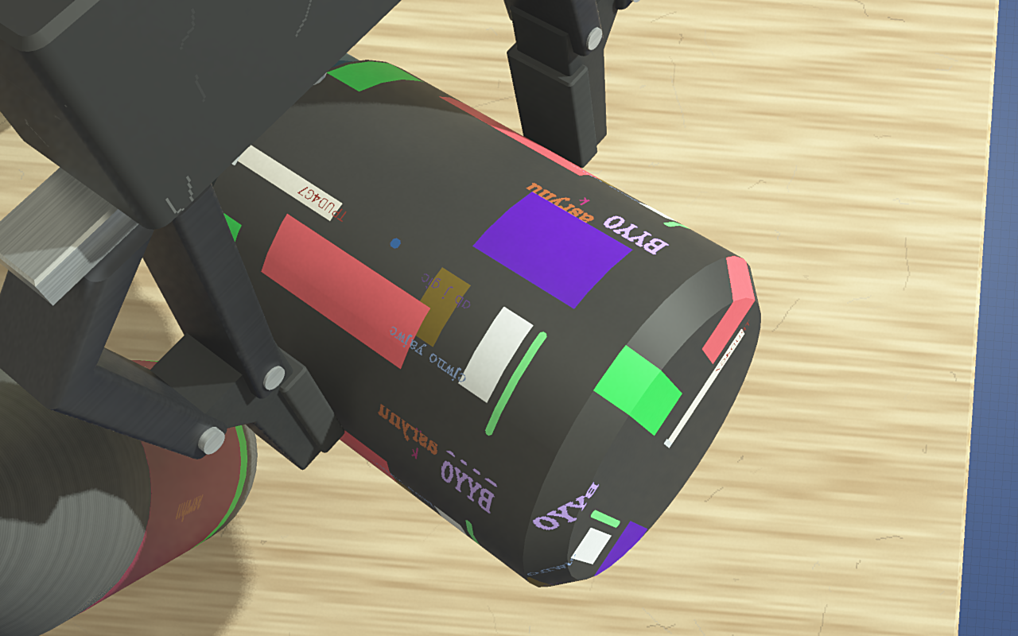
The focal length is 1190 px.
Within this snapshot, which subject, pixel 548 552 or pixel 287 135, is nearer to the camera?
pixel 548 552

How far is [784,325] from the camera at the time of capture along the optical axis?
37.5 centimetres

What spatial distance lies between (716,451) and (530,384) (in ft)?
0.575

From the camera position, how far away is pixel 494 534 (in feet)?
0.742

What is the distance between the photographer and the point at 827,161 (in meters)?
0.377

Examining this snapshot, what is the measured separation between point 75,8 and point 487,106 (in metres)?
0.253

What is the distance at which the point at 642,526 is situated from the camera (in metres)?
0.259

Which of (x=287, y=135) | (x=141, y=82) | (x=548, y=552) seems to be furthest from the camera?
(x=287, y=135)

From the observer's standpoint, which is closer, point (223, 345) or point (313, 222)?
point (223, 345)

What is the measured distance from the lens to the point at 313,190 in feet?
0.778

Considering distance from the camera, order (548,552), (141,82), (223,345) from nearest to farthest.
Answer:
(141,82)
(223,345)
(548,552)

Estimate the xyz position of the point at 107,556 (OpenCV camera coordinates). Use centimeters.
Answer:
(-8.2, 4.9, 24.2)

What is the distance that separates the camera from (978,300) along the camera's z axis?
0.376 meters

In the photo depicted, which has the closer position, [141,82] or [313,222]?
[141,82]

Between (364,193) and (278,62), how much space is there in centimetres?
7.6

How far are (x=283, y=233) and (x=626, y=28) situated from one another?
18.0 centimetres

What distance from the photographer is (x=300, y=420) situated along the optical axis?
0.746 feet

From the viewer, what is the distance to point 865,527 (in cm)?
37.2

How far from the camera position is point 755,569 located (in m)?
0.372

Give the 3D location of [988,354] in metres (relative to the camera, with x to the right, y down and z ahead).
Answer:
(0.486, 0.037, 1.200)

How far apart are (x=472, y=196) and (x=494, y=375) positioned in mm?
37

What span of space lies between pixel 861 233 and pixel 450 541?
0.533 ft

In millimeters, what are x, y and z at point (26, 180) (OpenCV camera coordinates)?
(-153, -44, 376)
